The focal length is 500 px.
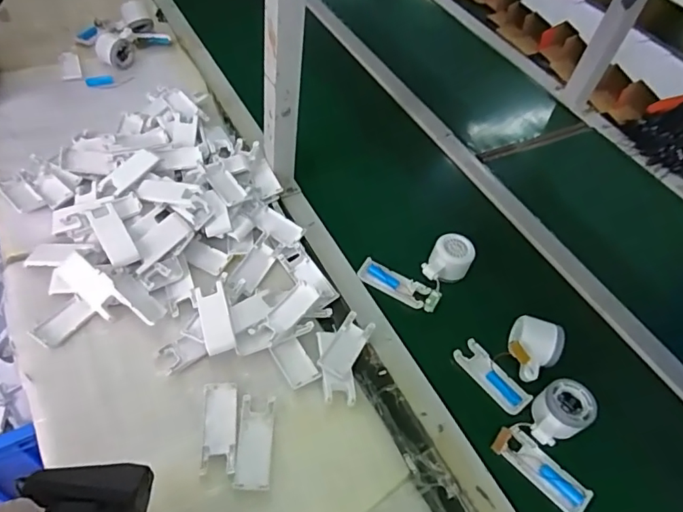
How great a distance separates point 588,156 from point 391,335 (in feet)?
2.030

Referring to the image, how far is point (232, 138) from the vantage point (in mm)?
863

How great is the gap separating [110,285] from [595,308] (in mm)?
719

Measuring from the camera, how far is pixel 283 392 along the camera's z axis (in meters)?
0.605

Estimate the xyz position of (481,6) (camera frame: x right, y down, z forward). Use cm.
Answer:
(36.8, -66.1, 135.8)

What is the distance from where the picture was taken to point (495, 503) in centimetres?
57.6

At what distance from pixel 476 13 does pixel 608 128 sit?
528 mm

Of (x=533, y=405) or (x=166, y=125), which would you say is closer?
(x=533, y=405)

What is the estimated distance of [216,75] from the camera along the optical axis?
100.2 centimetres

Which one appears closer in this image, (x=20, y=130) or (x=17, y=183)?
(x=17, y=183)

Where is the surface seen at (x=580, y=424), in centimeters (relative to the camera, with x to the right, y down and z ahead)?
(27.8, 19.7, 60.7)

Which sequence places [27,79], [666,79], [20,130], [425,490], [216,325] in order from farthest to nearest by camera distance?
1. [666,79]
2. [27,79]
3. [20,130]
4. [216,325]
5. [425,490]

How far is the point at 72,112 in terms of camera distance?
89.2 cm

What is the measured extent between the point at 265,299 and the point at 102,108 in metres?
0.512

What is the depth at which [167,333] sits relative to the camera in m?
0.638

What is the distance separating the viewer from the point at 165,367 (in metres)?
0.612

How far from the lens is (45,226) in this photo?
2.331ft

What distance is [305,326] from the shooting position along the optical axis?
0.649m

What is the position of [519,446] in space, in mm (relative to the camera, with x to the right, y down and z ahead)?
(211, 227, 615)

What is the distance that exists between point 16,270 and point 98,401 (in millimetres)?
235

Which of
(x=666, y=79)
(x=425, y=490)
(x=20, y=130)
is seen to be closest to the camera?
(x=425, y=490)

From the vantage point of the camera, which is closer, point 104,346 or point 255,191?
point 104,346

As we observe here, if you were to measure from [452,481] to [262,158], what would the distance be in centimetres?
54.7
